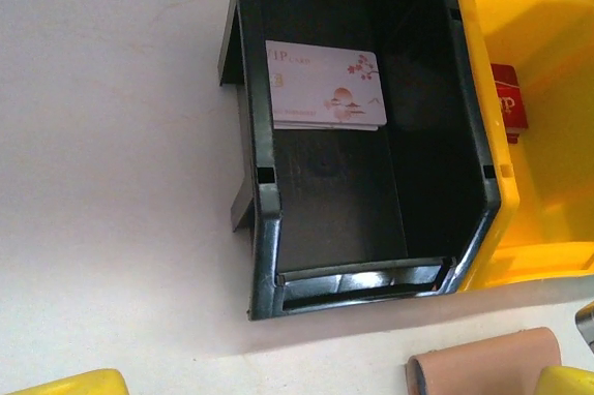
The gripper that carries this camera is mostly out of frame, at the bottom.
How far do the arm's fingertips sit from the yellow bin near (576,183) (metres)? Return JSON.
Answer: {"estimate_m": 0.266}
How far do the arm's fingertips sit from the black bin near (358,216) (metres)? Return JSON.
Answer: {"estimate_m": 0.169}
